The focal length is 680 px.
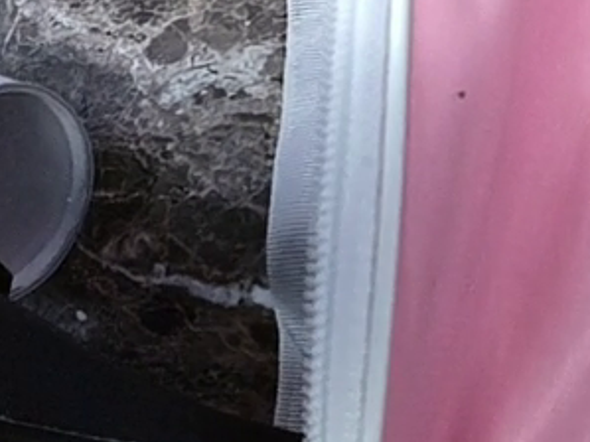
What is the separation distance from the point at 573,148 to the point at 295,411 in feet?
0.299

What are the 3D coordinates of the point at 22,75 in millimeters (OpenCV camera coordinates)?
(-103, -56, 240)

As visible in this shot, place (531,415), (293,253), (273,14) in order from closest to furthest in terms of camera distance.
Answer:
(531,415) < (293,253) < (273,14)

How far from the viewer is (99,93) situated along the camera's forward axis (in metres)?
0.217

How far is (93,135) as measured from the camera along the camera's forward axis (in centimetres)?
21.4

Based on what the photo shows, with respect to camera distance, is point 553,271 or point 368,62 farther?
point 553,271

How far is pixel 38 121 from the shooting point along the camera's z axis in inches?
7.63

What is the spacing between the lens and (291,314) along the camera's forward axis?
167mm

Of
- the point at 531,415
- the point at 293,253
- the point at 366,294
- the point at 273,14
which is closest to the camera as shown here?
the point at 366,294

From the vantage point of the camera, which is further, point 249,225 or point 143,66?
point 143,66

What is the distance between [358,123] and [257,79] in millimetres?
111

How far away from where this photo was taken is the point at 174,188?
0.635 ft

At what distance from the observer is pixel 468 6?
0.314 ft

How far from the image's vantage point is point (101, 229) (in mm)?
204

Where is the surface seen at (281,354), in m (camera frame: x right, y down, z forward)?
(-0.004, 0.033, 0.167)

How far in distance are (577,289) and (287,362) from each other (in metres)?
0.077

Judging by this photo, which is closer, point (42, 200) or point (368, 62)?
point (368, 62)

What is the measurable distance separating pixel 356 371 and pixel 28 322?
50mm

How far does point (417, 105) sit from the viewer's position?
0.286ft

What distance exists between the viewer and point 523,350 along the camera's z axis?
0.112m

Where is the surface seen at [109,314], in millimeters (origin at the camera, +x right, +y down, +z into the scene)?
(-55, 27, 195)

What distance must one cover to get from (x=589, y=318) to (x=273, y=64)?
0.369 ft

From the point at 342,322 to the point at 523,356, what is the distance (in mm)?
48
